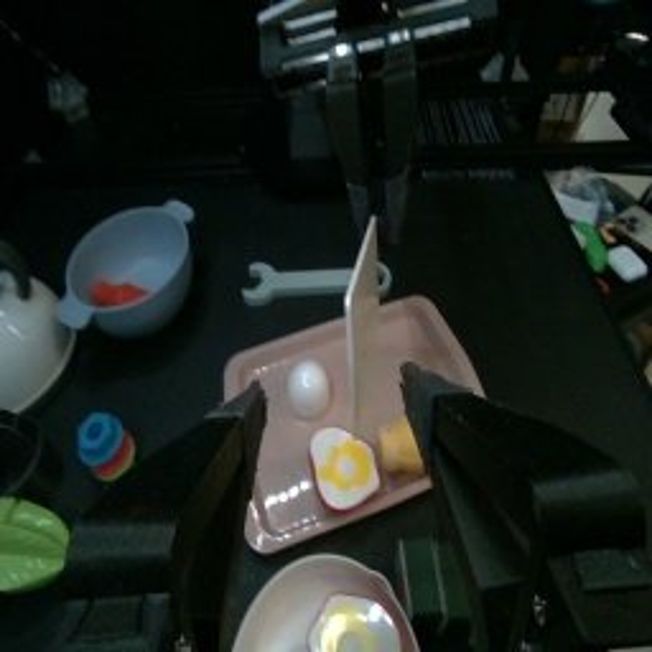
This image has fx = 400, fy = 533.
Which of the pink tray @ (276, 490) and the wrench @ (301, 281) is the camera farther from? the wrench
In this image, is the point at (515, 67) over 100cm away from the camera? no
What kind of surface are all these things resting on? A dark, black tabletop
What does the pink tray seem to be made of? It seems to be made of shiny plastic.
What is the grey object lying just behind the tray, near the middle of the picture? It is a grey wrench, probably a toy one.
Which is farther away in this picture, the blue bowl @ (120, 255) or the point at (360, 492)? the blue bowl @ (120, 255)
